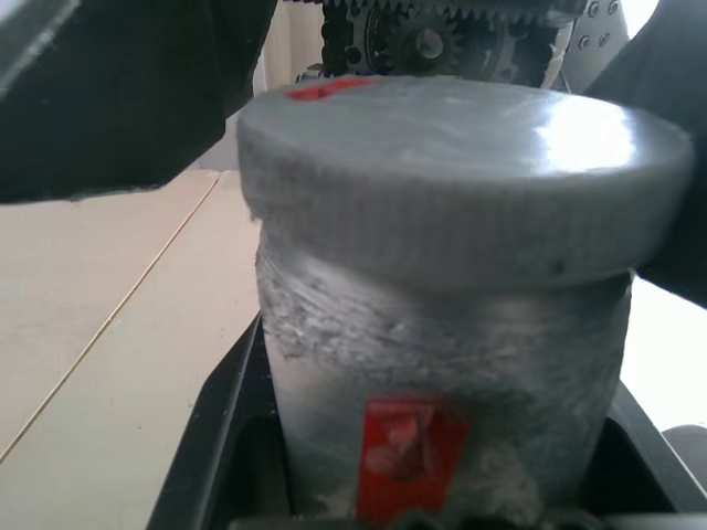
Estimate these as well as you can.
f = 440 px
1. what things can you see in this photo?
there's a grey, jar-like container with a lid and red patches, black gripper parts with some gears, and a pale surface with a thin line across it.
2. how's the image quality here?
a bit blurry, with some bright glare
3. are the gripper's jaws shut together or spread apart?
spread apart
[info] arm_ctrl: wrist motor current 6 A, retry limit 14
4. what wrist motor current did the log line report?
the log reported a wrist motor current of 6 A.
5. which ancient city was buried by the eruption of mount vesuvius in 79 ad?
pompeii (herculaneum was buried too)
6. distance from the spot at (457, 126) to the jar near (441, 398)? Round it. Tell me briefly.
Just about 0.04 metres.
